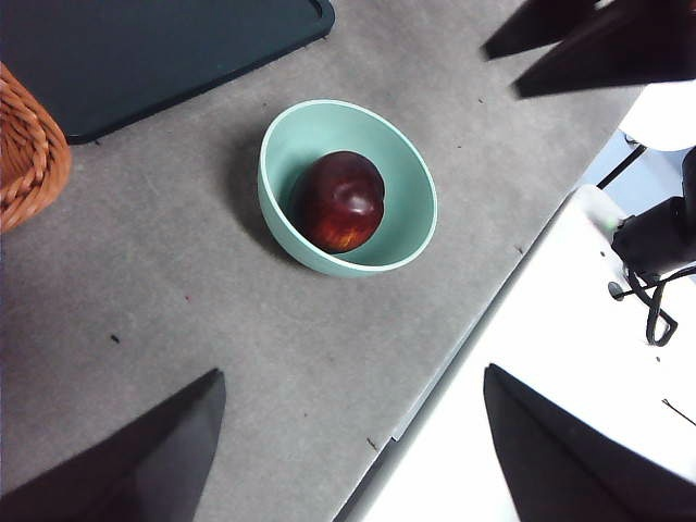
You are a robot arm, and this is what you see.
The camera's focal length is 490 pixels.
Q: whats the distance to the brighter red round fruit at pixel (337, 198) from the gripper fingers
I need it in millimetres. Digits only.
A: 185
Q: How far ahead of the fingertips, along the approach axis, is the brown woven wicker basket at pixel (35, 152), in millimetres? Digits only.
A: 119
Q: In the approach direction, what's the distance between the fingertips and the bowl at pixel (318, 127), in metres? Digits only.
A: 0.242
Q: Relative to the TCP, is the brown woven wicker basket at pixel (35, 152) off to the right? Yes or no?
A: No.
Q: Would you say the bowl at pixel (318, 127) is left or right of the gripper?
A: left
